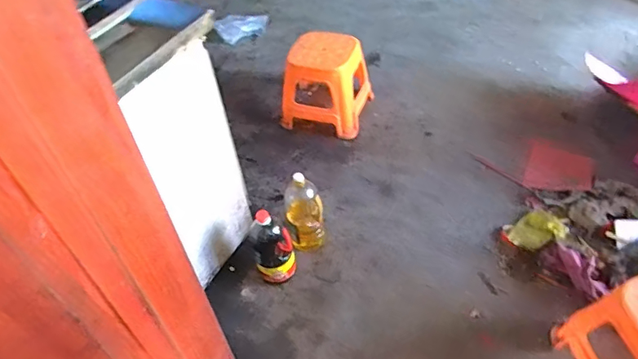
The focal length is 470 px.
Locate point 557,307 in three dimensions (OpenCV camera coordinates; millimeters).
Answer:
(657, 352, 1307)

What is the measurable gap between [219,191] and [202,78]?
336 mm

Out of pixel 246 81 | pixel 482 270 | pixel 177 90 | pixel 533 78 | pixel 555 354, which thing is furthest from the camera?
pixel 246 81

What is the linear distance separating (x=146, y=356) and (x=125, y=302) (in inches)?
5.52

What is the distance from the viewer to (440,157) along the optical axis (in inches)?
68.24

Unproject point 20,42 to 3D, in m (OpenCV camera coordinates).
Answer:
(-0.281, -0.129, 0.448)

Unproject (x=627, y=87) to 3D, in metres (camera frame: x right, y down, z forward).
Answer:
(1.073, -0.319, 1.649)

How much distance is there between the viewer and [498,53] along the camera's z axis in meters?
2.164

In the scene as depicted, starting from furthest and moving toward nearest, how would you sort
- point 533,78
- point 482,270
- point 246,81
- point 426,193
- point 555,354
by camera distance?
1. point 246,81
2. point 533,78
3. point 426,193
4. point 482,270
5. point 555,354

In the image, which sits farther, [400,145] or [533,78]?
[533,78]

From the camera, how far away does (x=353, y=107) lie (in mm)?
1832

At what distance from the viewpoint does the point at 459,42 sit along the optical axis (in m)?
2.253

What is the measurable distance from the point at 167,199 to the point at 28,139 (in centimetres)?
70.6

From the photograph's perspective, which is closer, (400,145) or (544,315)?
(544,315)

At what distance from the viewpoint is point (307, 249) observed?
147.2cm

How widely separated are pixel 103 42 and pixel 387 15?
1784mm

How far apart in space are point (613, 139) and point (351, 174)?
3.034ft

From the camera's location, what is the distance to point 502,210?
5.084 ft

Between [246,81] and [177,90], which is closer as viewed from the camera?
[177,90]

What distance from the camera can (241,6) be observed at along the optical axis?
259.0cm

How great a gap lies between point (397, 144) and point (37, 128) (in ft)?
4.736

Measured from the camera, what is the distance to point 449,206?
5.216 ft

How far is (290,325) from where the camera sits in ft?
4.548
